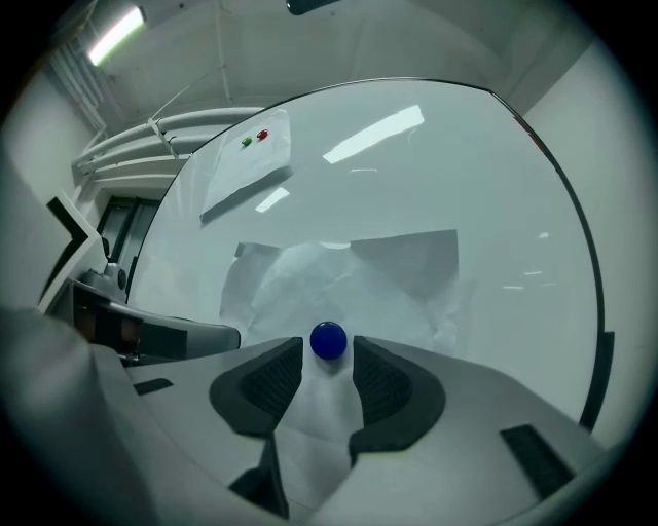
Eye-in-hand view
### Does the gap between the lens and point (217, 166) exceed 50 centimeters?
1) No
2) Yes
1) No

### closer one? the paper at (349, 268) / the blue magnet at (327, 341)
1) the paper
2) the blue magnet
2) the blue magnet

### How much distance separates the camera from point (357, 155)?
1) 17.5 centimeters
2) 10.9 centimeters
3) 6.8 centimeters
1) 17.5 centimeters

